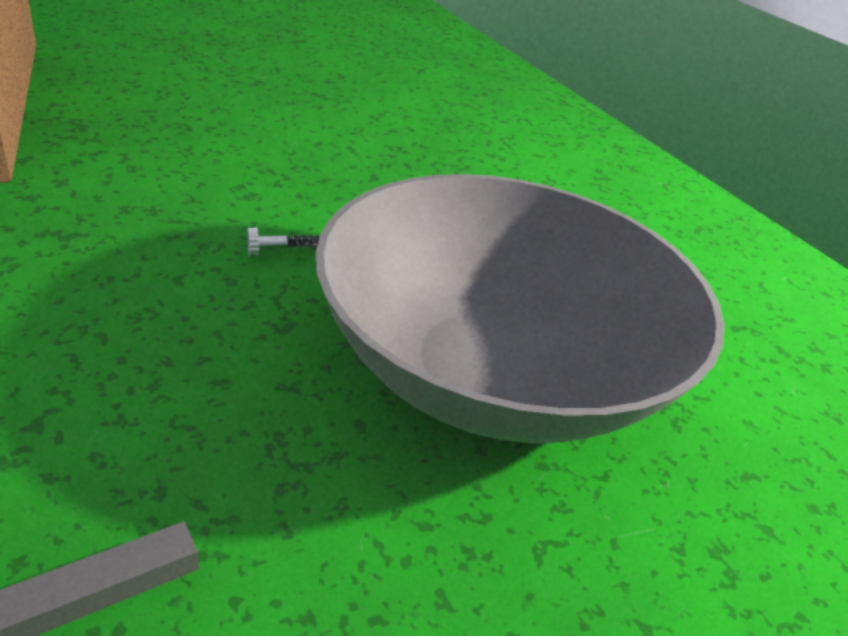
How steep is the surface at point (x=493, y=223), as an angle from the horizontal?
About 61 degrees.

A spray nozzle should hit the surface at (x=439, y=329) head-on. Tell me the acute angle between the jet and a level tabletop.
About 89 degrees.

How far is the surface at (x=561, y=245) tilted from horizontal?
About 57 degrees.

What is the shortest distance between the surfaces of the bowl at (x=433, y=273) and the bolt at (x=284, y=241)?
About 1.7 inches.

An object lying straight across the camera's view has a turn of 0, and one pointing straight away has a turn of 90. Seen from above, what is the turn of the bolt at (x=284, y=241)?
About 15 degrees.

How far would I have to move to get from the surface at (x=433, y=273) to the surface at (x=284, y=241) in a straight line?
About 3.0 inches.

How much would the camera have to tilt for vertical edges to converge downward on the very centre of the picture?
About 53 degrees.

